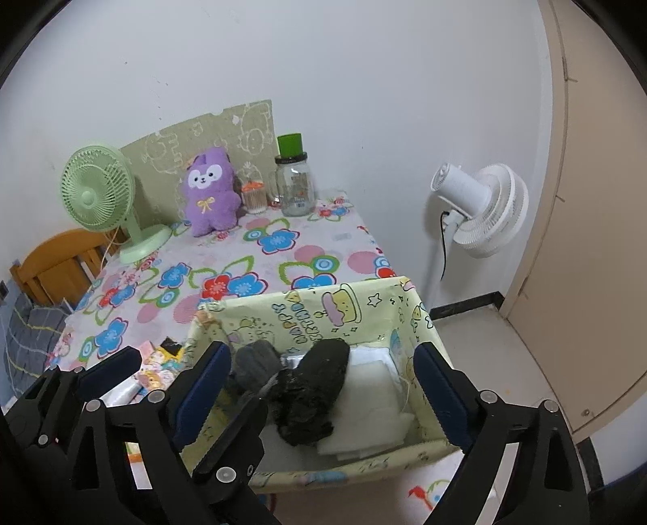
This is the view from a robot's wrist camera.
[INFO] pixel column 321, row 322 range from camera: 22.8 centimetres.
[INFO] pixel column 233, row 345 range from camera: 23.8 centimetres.
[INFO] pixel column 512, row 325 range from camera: 103.2 centimetres.
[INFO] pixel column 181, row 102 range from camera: 44.4 centimetres.
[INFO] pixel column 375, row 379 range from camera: 20.6 centimetres.
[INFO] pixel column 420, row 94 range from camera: 51.4 centimetres.
